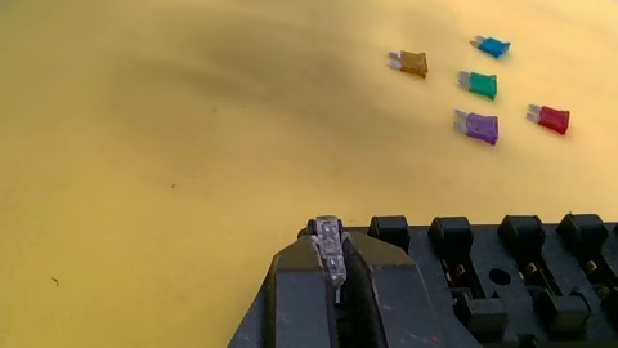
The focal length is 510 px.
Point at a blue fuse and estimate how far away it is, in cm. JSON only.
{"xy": [491, 47], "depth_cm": 28.5}
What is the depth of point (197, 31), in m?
0.233
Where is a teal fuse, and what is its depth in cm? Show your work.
Position in the image: (471, 80)
Edges: (459, 82), (496, 87)
Size in pixels = sqrt((496 - 459)^2 + (87 - 82)^2) = 37 px
Actual size ≈ 1.8 cm
Distance = focal length * actual size / size in pixels = 510 * 1.8 / 37 = 24.8 cm
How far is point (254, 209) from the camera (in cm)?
15.7
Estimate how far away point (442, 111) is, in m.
0.229
